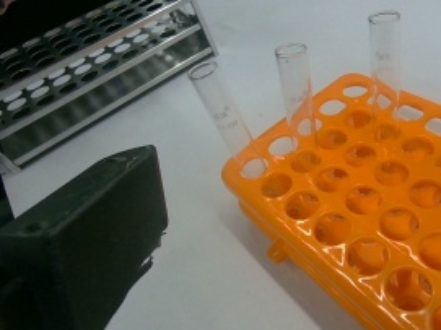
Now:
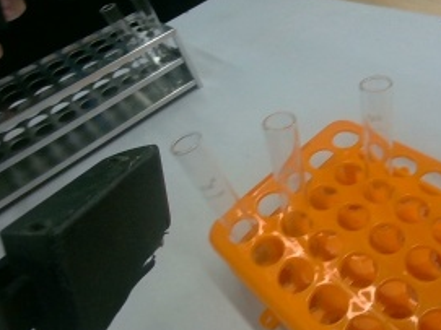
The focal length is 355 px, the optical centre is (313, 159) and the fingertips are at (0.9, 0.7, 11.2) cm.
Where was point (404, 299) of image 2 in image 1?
[408, 237]
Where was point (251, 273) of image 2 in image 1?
[261, 207]
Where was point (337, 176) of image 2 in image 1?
[346, 122]
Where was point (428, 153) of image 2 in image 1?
[435, 100]
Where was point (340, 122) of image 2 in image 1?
[351, 75]
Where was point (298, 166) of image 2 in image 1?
[310, 113]
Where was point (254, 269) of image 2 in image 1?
[264, 200]
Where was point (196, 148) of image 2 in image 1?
[211, 74]
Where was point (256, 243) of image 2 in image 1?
[266, 178]
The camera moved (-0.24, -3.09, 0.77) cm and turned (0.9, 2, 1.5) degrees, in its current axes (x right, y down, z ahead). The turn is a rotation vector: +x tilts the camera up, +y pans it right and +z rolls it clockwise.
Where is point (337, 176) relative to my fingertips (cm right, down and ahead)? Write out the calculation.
Match in image 1: (346, 122)
Lens distortion: small
Without the rotation = (346, 122) rotated by (-0.9, -2, -1.5) degrees = (333, 127)
Shift in y = 127 - 176 = -49 px
Pixels from centre = 127 - 159 = -32 px
Depth = (focal length × move down - pixels from centre × move ahead) / shift = (355 × (-3.09) - (-32) × 0.77) / (-49) = (-1096.95 - (-24.64)) / (-49) = -1072.31 / (-49) = 21.9 cm
Right of the camera = (x - centre x) × depth / focal length = (337 - 313) × 21.9 / 355 = 1.5 cm
Down from the camera = (y - centre y) × depth / focal length = (176 - 159) × 21.9 / 355 = 1.0 cm
From the fingertips = (right, down, depth) - fingertips = (1.5, 1.0, 21.9) - (0.9, 0.7, 11.2) = (0.6, 0.3, 10.7) cm
Between the fingers? no
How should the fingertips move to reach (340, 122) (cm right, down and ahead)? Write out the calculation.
Match in image 1: (351, 75)
Lens distortion: small
Without the rotation = (351, 75) rotated by (-0.9, -2, -1.5) degrees = (336, 80)
Shift in y = 80 - 122 = -42 px
Pixels from centre = 80 - 159 = -79 px
Depth = (focal length × move down - pixels from centre × move ahead) / shift = (355 × (-3.09) - (-79) × 0.77) / (-42) = (-1096.95 - (-60.83)) / (-42) = -1036.12 / (-42) = 24.7 cm
Right of the camera = (x - centre x) × depth / focal length = (340 - 313) × 24.7 / 355 = 1.9 cm
Down from the camera = (y - centre y) × depth / focal length = (122 - 159) × 24.7 / 355 = -2.6 cm
From the fingertips = (right, down, depth) - fingertips = (1.9, -2.6, 24.7) - (0.9, 0.7, 11.2) = (1.0, -3.3, 13.5) cm
Between the fingers? no
